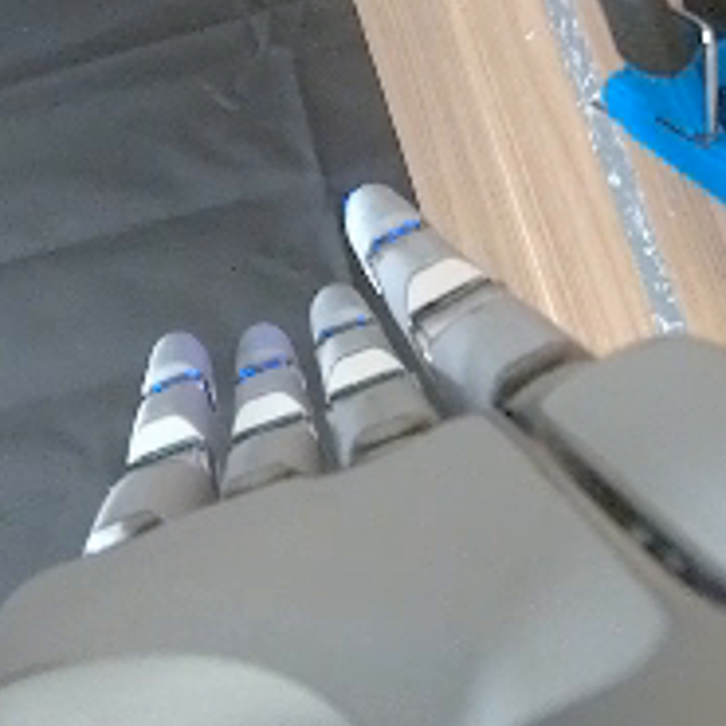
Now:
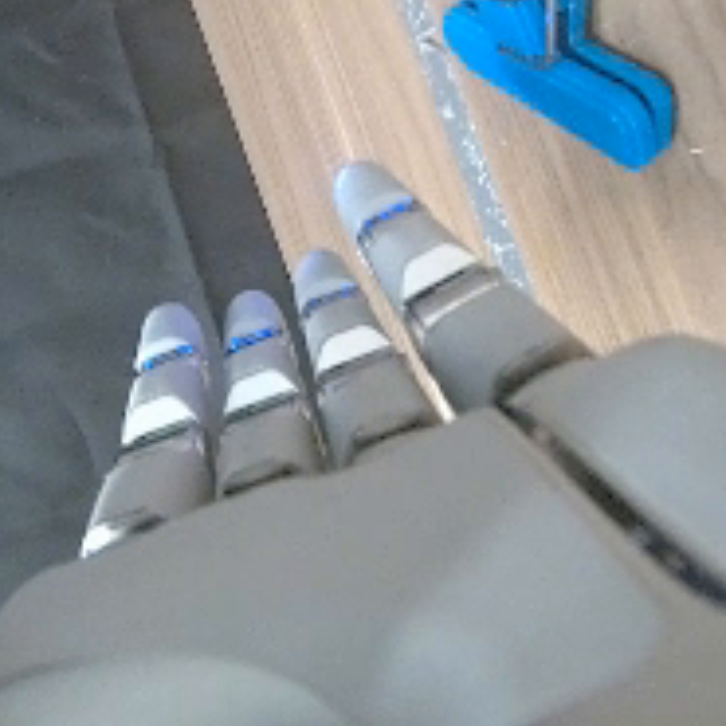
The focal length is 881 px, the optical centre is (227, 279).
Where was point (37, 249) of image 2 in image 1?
[207, 287]
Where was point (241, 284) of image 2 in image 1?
hidden
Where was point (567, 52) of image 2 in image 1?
out of view
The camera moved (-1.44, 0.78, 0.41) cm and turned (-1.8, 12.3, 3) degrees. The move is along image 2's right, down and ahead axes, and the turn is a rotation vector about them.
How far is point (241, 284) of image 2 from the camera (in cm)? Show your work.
Same point in image 1: hidden, so can't triangulate
Depth by eye ≈ 54.8 cm
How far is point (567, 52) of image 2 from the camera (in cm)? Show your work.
Same point in image 1: out of view, so can't triangulate
Depth by eye ≈ 21.0 cm
